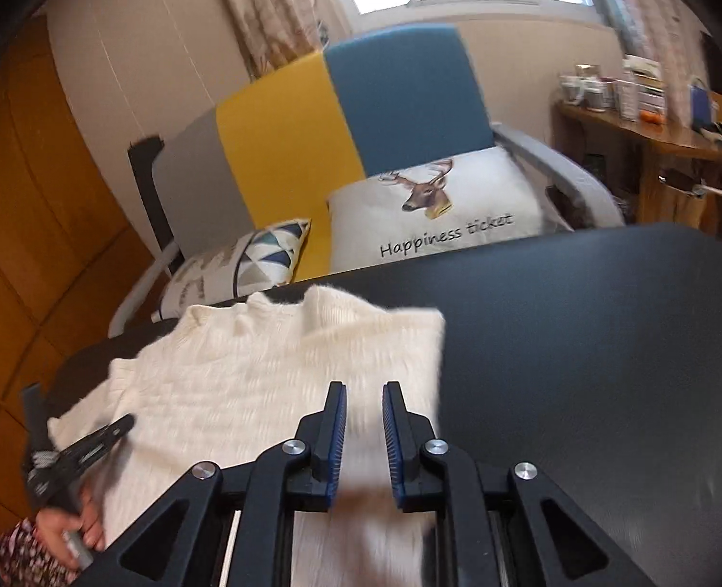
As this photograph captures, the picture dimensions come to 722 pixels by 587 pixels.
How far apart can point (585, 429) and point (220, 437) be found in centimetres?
27.8

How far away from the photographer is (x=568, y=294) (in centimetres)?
21.9

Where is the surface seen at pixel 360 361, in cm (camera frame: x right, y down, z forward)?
(-0.1, 5.1, 21.7)

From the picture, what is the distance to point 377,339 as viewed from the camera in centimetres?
22.5

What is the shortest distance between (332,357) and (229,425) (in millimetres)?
107

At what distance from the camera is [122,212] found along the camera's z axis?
117.9 cm

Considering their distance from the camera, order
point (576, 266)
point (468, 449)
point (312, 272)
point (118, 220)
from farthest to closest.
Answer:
point (118, 220), point (312, 272), point (576, 266), point (468, 449)

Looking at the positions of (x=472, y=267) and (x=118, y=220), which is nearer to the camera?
(x=472, y=267)

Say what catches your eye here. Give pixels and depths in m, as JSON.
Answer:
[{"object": "sweater", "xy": [255, 384], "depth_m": 0.237}]

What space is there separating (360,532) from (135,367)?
1.317 feet

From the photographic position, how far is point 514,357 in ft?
0.66

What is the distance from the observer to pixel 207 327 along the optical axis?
13.22 inches

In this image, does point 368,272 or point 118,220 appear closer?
point 368,272

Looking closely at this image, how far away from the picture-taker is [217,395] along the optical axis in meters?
0.24

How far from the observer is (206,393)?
9.72 inches

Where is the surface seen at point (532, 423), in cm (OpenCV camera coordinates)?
(11.5, 8.5, 15.9)

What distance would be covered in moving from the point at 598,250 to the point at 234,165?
0.93 metres

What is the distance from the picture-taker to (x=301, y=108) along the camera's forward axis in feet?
2.28
